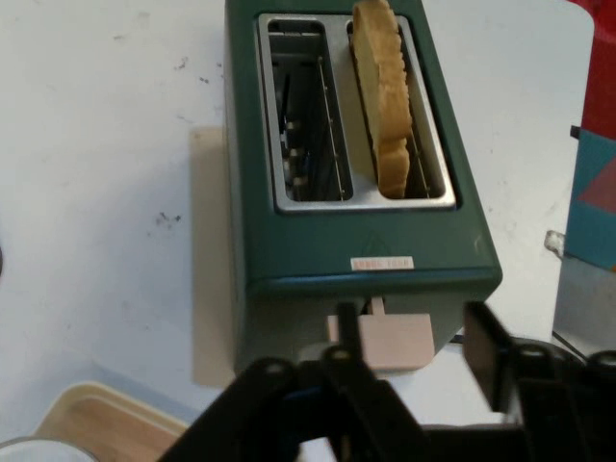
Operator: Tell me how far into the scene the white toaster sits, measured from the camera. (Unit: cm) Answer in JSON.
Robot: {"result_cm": null}
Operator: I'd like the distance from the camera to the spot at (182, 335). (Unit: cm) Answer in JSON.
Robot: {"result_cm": 41.2}
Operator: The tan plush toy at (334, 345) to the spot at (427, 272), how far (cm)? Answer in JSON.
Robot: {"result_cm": null}
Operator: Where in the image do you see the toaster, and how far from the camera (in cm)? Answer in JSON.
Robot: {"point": [367, 242], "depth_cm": 27.9}
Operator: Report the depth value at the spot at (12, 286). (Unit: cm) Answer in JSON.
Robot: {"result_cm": 41.5}
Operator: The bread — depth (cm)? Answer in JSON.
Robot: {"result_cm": 26.8}
